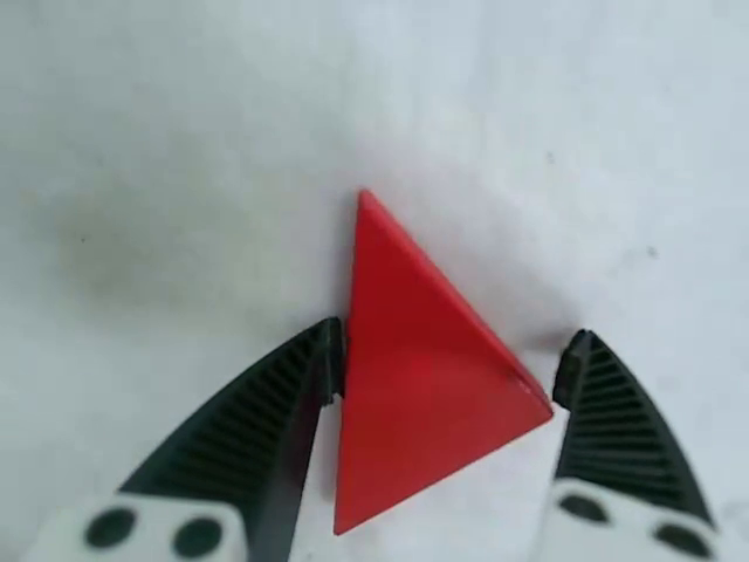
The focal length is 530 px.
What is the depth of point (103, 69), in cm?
9.8
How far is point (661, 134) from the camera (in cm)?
9.8
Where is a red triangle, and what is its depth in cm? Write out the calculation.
Position in the image: (438, 392)
Edges: (348, 362), (530, 375)
Span in the image = sqrt((530 - 348)^2 + (375 - 362)^2) = 182 px
Physical span ≈ 4.2 cm
Distance from the camera = focal length * physical span / span in the image = 530 * 4.2 / 182 = 12.2 cm
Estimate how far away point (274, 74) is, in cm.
9.7
